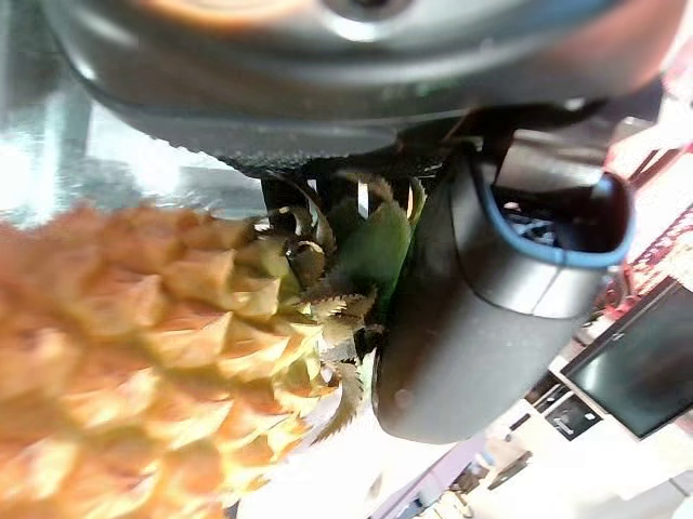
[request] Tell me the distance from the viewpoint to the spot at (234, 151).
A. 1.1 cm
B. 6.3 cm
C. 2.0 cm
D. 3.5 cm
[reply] B
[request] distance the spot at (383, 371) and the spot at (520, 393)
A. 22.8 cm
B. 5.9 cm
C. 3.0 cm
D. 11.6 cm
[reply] C
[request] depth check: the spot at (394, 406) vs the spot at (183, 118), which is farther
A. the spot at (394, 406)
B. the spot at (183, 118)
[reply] A
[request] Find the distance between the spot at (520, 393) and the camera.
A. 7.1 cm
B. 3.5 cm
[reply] A
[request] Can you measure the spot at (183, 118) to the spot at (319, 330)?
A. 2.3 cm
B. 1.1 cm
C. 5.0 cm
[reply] C
